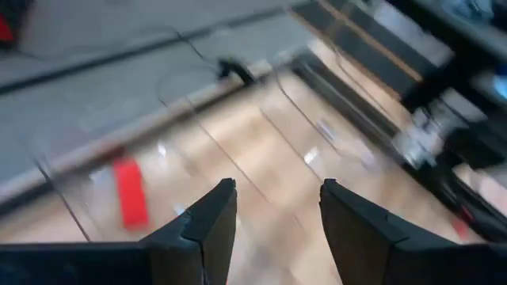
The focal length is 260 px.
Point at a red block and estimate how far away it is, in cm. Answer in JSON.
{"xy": [127, 171], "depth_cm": 34.2}
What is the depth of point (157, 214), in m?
0.34
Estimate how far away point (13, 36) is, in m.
1.35
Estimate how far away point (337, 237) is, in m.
0.09
